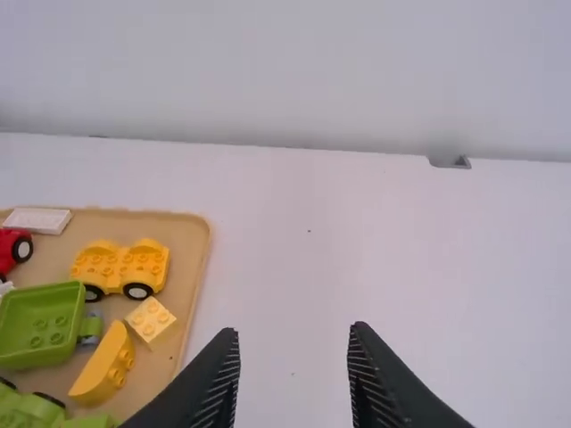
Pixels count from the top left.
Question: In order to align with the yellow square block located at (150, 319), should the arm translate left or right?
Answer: left

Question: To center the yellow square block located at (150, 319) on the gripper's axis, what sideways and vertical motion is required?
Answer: 13.2 cm to the left, then 15.2 cm down

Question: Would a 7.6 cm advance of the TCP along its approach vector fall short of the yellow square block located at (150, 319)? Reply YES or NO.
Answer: YES

